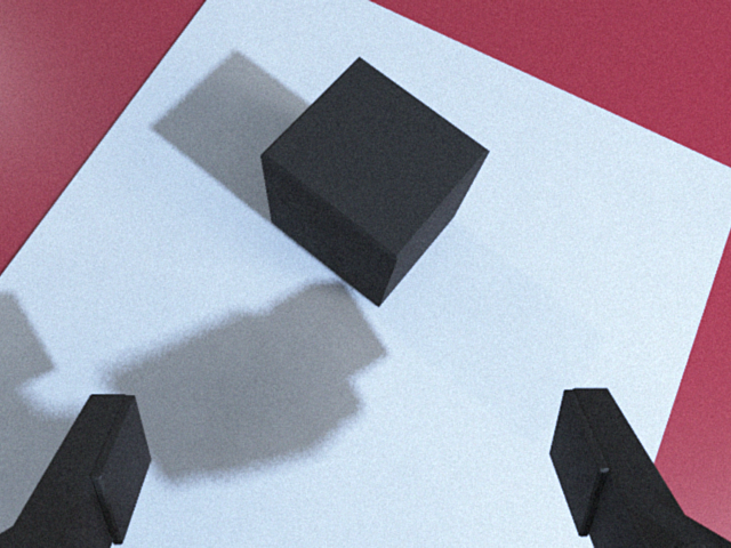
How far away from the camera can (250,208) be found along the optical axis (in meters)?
0.217

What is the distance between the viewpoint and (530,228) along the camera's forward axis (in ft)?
0.733

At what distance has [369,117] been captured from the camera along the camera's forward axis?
0.175 m

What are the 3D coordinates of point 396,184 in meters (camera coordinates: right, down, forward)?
(0.009, -0.025, 0.169)

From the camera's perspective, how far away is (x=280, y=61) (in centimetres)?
23.7

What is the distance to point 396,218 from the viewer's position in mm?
166

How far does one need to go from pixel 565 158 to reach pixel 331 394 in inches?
4.88

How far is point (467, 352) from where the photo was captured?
207mm

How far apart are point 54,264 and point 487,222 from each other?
0.490ft

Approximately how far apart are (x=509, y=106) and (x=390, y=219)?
0.331 feet

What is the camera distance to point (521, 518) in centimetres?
19.2

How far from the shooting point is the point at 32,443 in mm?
188

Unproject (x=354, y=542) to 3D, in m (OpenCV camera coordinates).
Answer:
(-0.003, 0.081, 0.186)

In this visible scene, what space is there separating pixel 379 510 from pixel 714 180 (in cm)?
17.3

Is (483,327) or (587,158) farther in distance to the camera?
(587,158)
